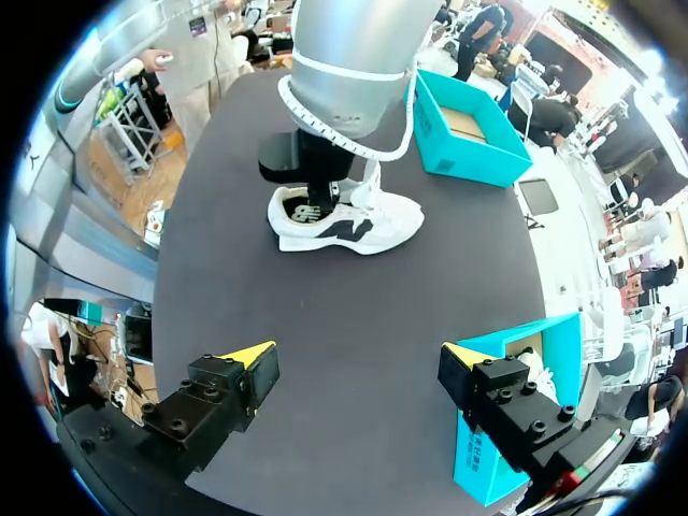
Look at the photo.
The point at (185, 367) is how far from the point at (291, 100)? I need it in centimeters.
47.4
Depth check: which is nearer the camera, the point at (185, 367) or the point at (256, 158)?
point at (185, 367)
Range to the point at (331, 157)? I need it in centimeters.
22.9
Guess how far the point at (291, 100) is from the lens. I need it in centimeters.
13.5
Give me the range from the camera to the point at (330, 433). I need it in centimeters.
32.7
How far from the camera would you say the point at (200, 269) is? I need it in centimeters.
37.6
